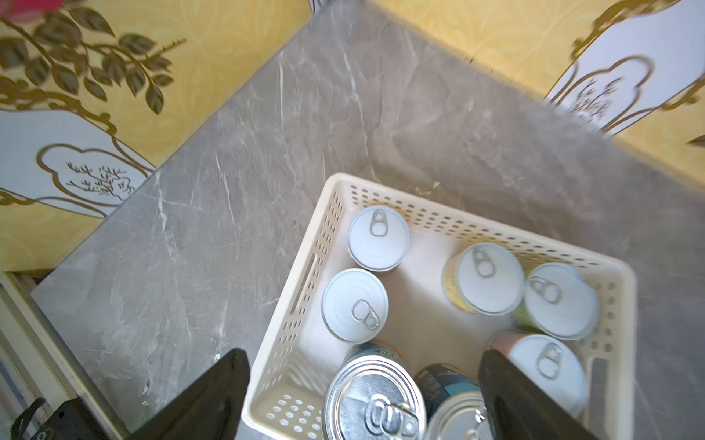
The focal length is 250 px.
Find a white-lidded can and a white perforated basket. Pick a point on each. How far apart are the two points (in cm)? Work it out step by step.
White-lidded can: at (378, 233), depth ≈ 29.5 cm
White perforated basket: at (302, 353), depth ≈ 31.5 cm
Offset across the image ≈ 17.3 cm
Depth offset = 31.5 - 29.5 = 2.0 cm
Distance = √(offset across the image² + depth offset²) = √(17.3² + 2.0²) = 17.4 cm
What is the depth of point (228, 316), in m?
0.332
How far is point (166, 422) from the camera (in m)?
0.063
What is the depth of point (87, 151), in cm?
37.2
